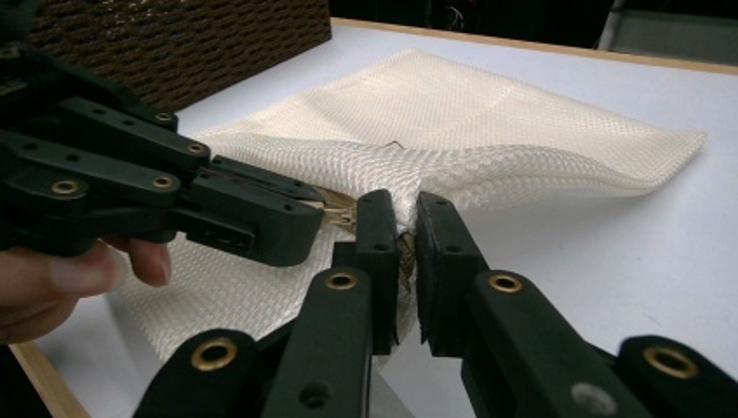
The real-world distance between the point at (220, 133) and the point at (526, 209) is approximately 268 mm.
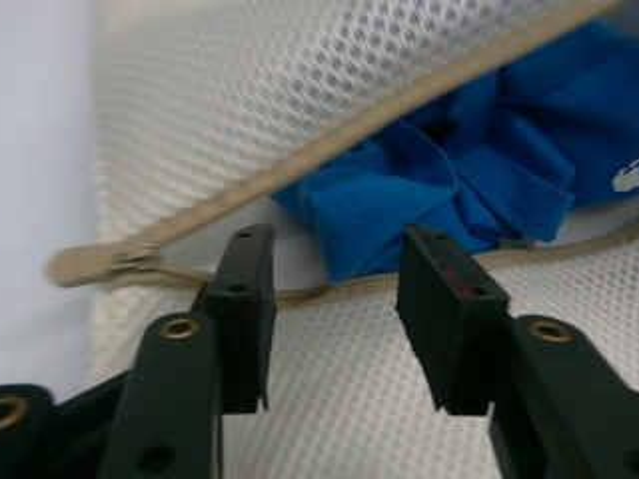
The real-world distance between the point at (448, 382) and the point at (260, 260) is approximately 41 mm.
